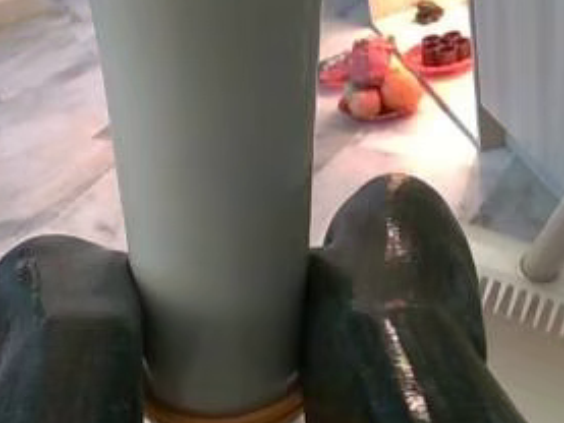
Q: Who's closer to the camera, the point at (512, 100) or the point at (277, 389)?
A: the point at (277, 389)
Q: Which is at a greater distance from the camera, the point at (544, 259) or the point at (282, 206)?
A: the point at (544, 259)
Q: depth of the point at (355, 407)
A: 7.3 cm
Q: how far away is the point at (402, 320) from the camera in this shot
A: 7.9 cm
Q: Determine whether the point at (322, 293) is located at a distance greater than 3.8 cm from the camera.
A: yes
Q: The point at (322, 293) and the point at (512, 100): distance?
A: 127.8 cm
